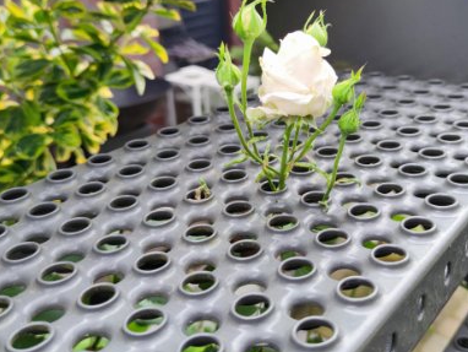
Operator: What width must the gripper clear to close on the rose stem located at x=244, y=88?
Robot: 0.4 centimeters.
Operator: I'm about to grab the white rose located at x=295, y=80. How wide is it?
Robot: 5.2 centimeters.
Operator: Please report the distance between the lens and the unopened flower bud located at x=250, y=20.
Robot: 49.4 centimeters.
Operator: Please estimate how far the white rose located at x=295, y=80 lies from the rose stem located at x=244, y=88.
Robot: 4.1 centimeters.
